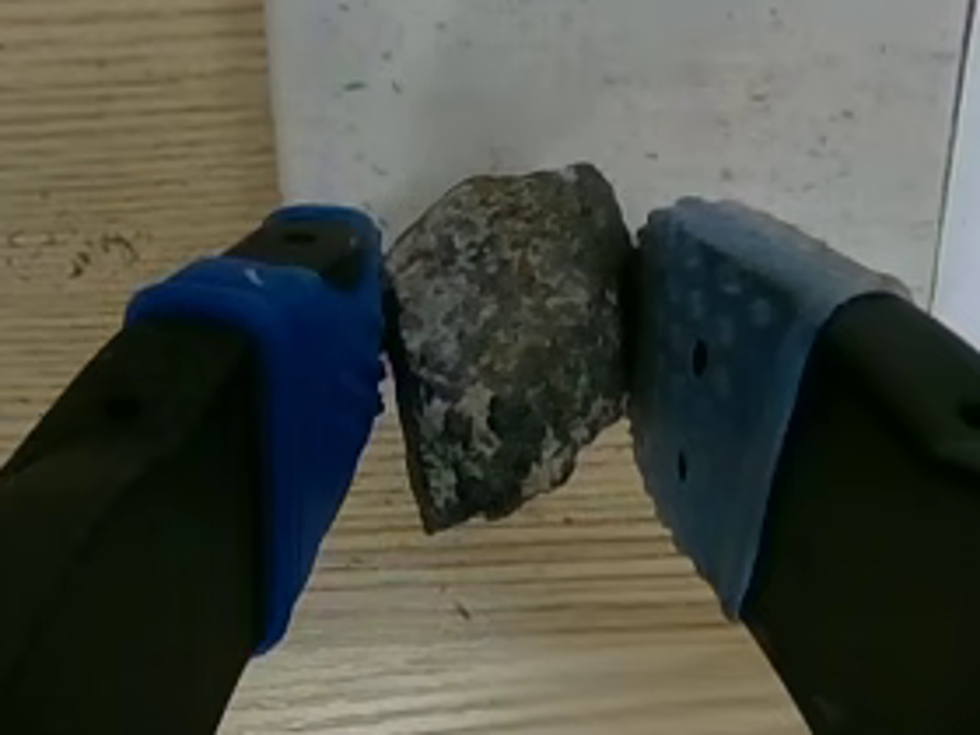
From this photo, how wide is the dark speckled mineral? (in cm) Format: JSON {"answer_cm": 2.3}
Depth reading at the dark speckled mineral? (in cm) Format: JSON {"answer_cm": 12.7}
